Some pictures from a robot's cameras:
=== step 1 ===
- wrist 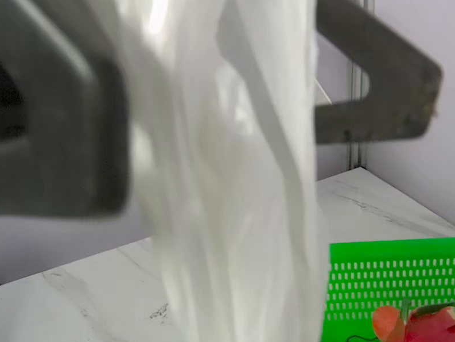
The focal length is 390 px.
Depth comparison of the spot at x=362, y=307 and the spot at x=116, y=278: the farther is the spot at x=116, y=278.
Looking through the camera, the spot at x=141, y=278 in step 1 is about fifty-nine centimetres away.
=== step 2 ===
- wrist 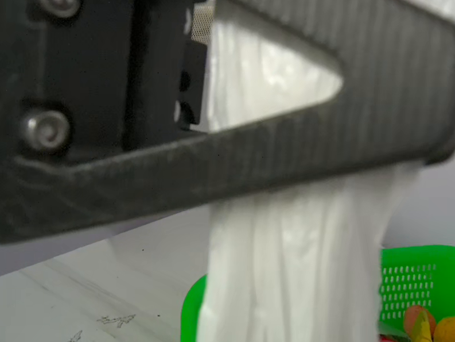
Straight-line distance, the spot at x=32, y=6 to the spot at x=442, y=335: forty-nine centimetres.
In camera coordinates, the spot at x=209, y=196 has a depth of six centimetres.
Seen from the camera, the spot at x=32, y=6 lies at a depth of six centimetres.
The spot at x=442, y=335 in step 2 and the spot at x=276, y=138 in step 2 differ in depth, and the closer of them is the spot at x=276, y=138 in step 2.
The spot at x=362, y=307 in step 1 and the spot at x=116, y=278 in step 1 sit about thirty-six centimetres from each other.
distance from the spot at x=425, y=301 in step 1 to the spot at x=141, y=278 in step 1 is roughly thirty-nine centimetres
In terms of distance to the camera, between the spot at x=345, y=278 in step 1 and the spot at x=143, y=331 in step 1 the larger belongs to the spot at x=143, y=331 in step 1.
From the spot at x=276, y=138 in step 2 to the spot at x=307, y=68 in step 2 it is one centimetre.
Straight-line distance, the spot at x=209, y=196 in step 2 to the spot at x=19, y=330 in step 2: fifty-five centimetres.
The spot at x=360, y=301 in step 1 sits forty-four centimetres from the camera.
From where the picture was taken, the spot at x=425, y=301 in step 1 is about forty-three centimetres away.
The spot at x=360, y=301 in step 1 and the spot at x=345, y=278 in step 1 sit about three centimetres from each other.
